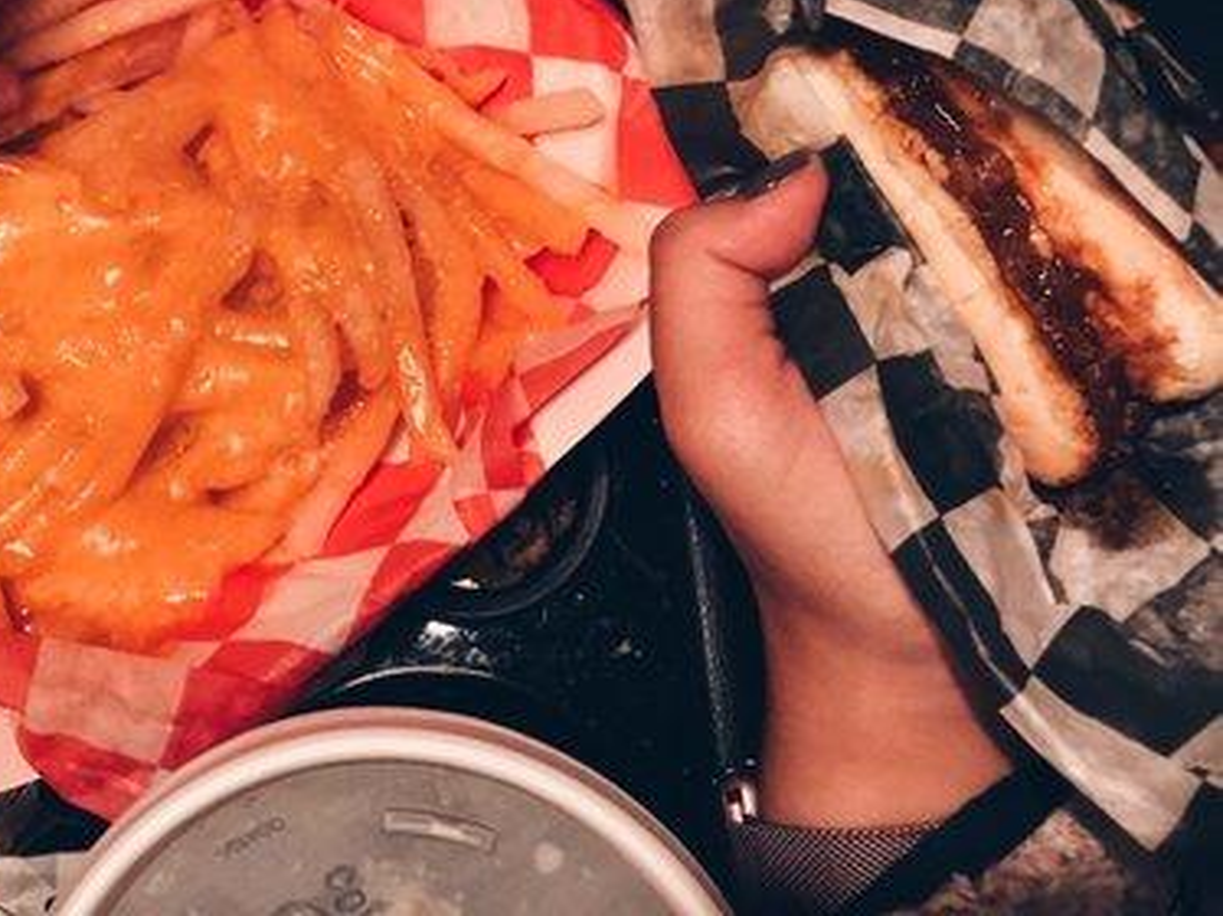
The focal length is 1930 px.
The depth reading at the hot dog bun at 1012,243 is 385 millimetres.
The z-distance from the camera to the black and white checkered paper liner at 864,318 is 384 millimetres.
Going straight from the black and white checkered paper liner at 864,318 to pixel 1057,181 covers 47 millimetres.
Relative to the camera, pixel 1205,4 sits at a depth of 562 millimetres.
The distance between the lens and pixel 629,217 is 431 millimetres.
